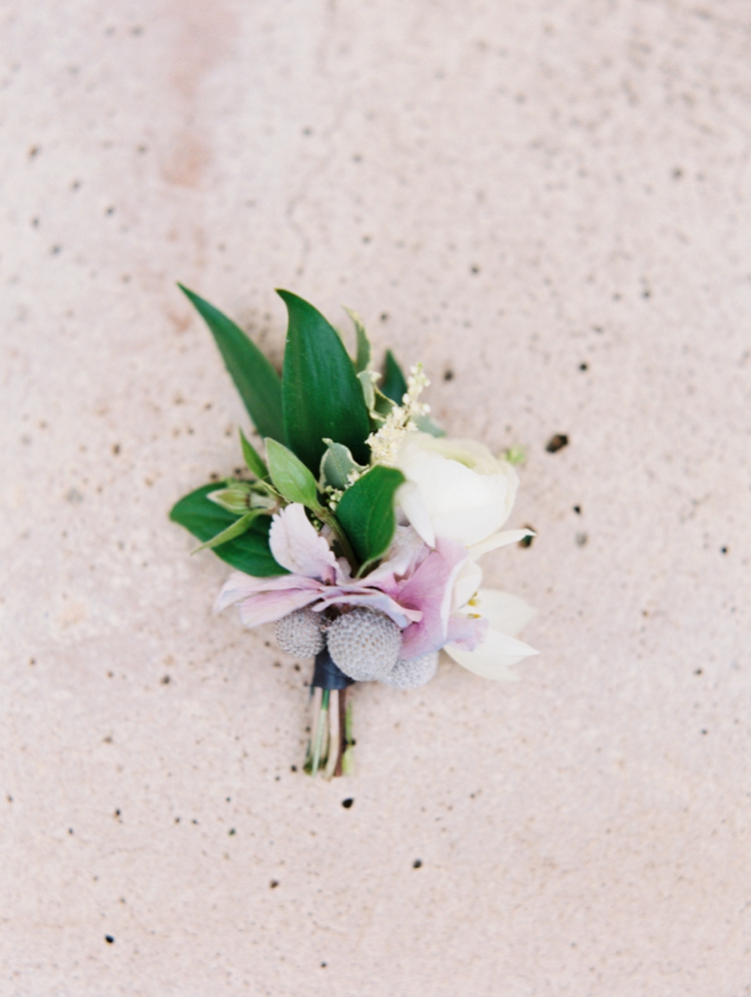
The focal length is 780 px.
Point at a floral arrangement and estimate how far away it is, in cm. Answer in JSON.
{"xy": [354, 526], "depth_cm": 16.4}
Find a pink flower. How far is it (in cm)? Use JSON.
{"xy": [381, 590], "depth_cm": 16.4}
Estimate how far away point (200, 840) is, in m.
0.21
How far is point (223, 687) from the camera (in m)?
0.21
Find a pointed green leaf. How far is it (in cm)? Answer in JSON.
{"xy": [319, 388], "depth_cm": 17.4}
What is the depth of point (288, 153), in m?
0.22
